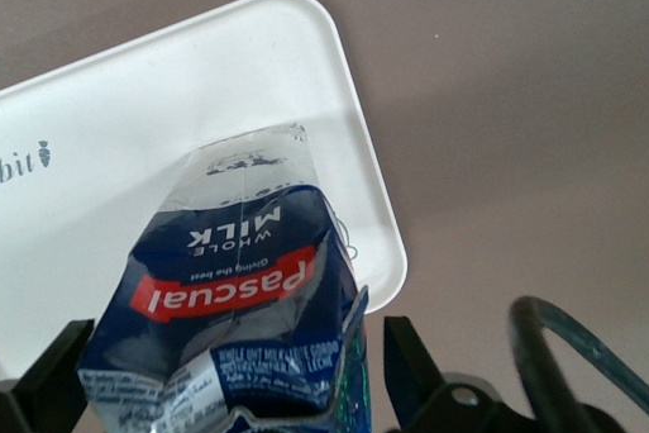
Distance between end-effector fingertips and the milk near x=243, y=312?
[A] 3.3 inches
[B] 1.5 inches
B
